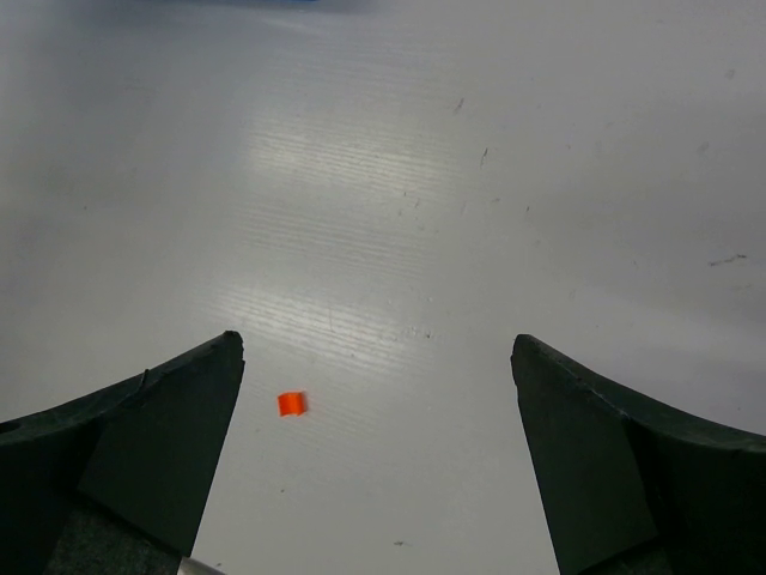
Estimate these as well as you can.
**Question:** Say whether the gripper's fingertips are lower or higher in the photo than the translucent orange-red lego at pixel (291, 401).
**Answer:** higher

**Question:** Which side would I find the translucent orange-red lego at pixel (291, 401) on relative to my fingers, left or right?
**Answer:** left

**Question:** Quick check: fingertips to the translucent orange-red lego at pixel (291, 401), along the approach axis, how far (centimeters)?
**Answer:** approximately 7.7 cm

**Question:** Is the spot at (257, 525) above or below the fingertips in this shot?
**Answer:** below

